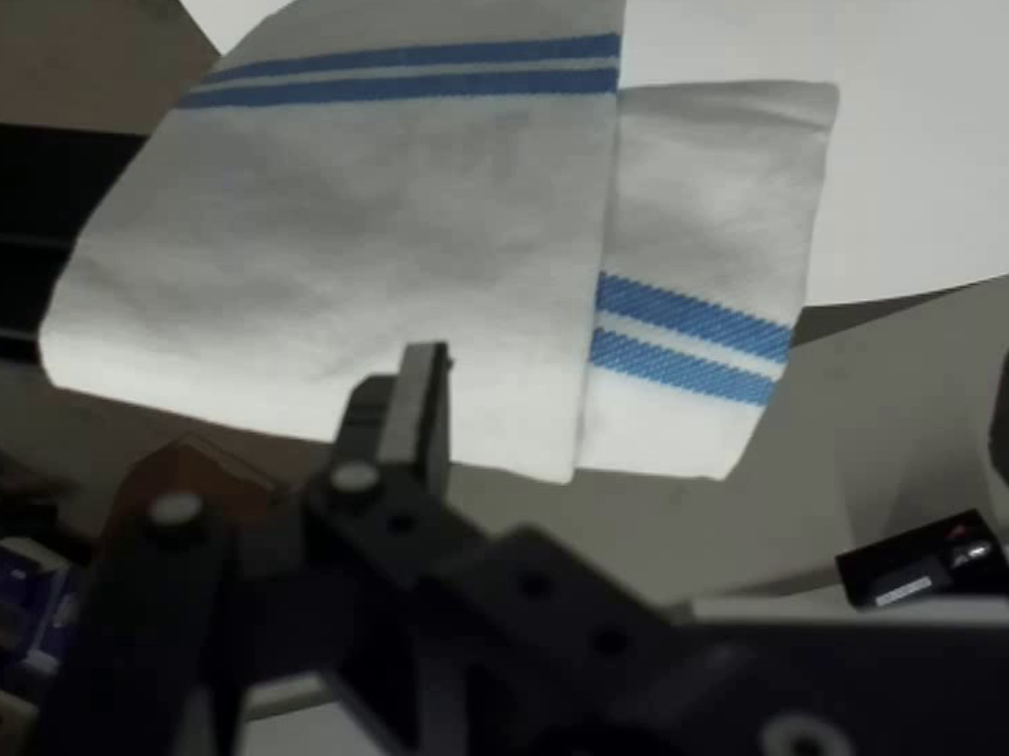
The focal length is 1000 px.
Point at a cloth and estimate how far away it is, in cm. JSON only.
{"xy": [720, 171], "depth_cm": 26.2}
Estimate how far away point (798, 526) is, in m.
1.416
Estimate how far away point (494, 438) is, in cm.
26.3
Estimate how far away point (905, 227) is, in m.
0.781
